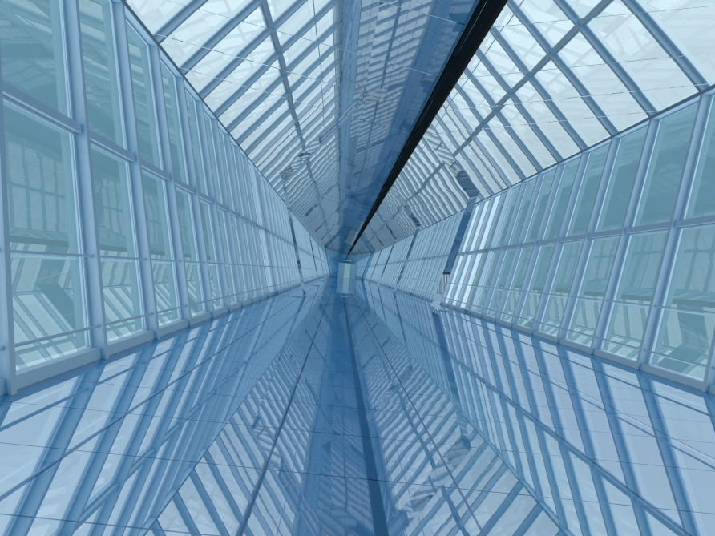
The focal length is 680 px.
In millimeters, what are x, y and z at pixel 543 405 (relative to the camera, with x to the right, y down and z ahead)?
(1734, 1203, 7062)

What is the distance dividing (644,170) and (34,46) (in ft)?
105

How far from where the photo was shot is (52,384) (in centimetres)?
564

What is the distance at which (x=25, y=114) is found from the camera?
106 feet

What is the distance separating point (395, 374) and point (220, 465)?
4.26m

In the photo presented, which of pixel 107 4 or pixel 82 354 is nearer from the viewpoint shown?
pixel 82 354

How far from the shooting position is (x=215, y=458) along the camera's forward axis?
4.13 meters

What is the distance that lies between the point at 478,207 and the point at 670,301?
37.0ft

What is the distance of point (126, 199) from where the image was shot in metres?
24.9

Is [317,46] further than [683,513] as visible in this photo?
Yes

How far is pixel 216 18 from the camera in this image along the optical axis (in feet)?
28.8

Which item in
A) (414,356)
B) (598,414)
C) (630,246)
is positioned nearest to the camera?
(598,414)

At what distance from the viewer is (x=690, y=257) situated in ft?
107

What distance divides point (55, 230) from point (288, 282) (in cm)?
1004

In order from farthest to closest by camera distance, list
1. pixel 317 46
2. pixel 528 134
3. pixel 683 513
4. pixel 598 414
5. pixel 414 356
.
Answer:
1. pixel 528 134
2. pixel 414 356
3. pixel 317 46
4. pixel 598 414
5. pixel 683 513

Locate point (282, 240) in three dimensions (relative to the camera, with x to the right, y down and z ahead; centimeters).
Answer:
(-274, -98, 2568)

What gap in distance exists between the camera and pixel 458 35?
6.99 metres

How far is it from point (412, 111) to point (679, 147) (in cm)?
2879

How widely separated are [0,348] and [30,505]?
7.55ft

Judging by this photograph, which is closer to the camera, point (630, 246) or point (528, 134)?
point (528, 134)

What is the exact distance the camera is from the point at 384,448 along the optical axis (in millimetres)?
4752

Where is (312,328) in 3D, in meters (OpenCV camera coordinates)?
(-0.80, 1.01, 12.90)

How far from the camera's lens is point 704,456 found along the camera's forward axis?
550cm
